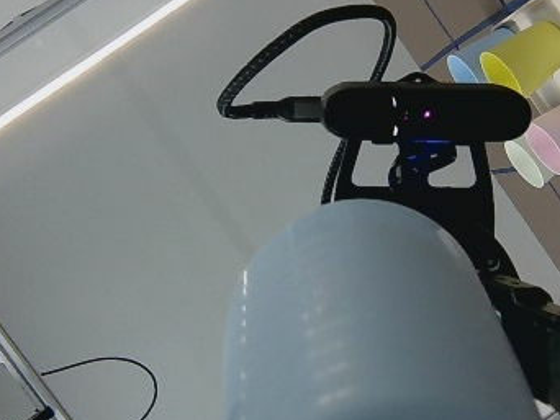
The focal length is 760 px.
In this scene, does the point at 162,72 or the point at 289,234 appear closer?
the point at 289,234

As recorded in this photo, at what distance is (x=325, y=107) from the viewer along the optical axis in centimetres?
32.7

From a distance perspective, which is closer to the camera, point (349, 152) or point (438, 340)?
point (438, 340)

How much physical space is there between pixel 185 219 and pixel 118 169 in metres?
0.265

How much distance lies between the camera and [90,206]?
245.0 centimetres

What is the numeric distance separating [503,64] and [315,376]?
2.567ft

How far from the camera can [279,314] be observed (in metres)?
0.161

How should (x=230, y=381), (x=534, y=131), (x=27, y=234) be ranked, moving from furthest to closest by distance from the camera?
(x=27, y=234) > (x=534, y=131) > (x=230, y=381)

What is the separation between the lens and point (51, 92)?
2427 mm

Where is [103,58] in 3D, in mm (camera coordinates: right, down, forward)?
(-554, -481, 2433)

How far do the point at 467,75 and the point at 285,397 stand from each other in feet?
2.934

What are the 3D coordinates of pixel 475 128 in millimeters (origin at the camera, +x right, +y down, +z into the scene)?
(82, -34, 315)

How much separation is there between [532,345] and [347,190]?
0.141 m

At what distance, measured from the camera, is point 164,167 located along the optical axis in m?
2.460

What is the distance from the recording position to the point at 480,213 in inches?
11.99

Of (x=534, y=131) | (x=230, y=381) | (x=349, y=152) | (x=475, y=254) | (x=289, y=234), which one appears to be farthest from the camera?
(x=534, y=131)

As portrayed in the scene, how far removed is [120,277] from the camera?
8.086 feet

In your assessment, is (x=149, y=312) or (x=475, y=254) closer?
(x=475, y=254)

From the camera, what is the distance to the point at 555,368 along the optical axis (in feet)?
0.659

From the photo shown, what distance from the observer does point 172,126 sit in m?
2.458

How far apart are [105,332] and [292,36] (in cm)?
218.1

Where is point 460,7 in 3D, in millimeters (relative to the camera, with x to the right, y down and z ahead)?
(260, -292, 1077)

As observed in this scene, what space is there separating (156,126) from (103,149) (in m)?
0.179
